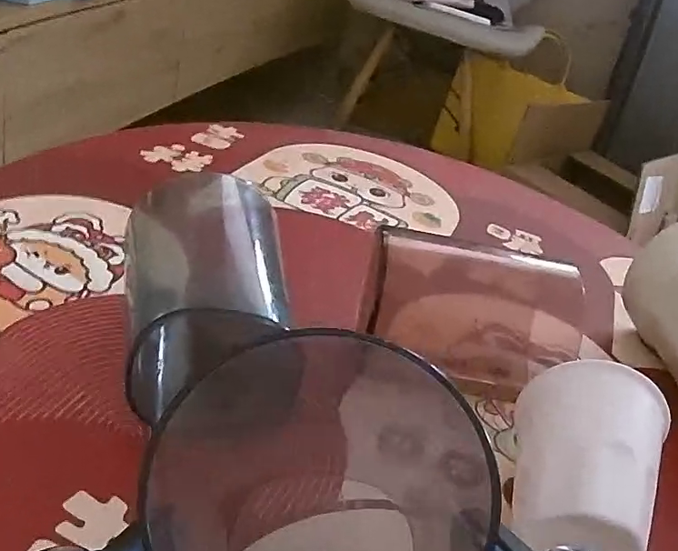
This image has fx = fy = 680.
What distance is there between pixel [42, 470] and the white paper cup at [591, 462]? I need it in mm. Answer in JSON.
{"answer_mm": 192}
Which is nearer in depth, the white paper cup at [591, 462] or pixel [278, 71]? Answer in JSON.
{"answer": "white paper cup at [591, 462]"}
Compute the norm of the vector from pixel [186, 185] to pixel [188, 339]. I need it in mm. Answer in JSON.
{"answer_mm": 84}
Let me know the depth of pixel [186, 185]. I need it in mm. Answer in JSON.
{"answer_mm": 280}
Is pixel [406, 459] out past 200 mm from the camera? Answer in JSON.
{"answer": false}
